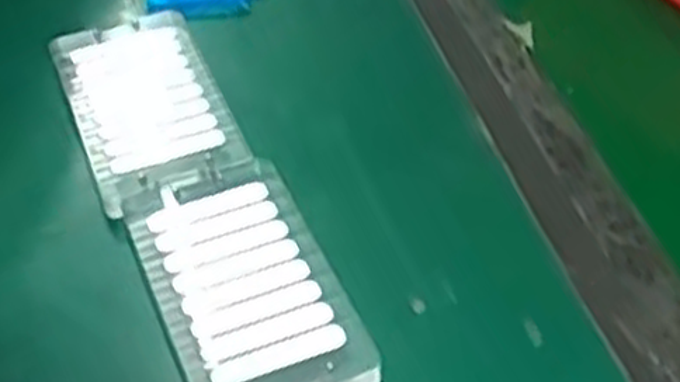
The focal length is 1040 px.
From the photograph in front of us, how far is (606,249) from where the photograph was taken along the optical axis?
0.429 m

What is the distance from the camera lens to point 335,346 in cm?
38.2

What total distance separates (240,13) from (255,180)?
135 mm

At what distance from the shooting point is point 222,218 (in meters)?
0.426

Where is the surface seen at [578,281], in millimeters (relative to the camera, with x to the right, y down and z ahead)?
(95, 36, 414)

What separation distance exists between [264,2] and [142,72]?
9.4cm

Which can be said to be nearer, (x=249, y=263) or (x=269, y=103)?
(x=249, y=263)

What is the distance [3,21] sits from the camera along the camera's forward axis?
53.5 centimetres

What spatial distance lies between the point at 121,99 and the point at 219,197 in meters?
0.085

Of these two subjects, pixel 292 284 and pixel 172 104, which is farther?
pixel 172 104

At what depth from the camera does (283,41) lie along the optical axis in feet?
1.758

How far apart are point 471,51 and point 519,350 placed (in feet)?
0.610

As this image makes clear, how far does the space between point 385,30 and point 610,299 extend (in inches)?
7.78

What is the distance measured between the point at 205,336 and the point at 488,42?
23.0cm

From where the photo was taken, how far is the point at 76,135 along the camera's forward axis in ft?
1.590

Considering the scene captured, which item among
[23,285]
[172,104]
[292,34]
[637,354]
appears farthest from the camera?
[292,34]

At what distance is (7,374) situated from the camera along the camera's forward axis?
0.387 metres

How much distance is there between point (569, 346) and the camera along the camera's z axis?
39.1cm

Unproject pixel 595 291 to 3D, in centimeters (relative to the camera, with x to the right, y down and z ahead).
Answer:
(10.1, 4.0, 41.0)

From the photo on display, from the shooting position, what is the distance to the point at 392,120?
484 mm

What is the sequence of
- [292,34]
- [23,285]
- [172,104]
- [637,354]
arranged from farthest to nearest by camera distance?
[292,34], [172,104], [23,285], [637,354]

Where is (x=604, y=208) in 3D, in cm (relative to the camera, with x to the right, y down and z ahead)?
(11.3, 0.8, 44.4)
